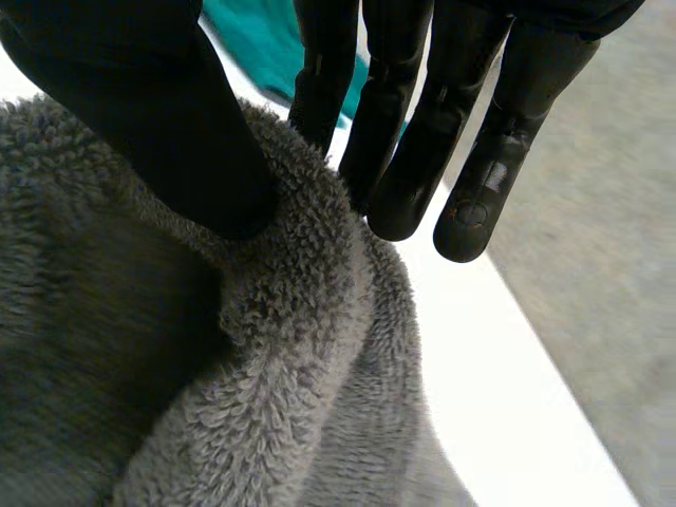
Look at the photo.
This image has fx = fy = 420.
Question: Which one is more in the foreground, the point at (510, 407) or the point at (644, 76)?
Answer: The point at (510, 407).

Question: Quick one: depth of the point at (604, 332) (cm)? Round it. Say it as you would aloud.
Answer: Fifty-eight centimetres.

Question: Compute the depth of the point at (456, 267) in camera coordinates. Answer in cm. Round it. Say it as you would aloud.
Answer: Fifty-four centimetres.

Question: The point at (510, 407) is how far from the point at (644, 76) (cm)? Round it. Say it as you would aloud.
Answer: Fifty-five centimetres.

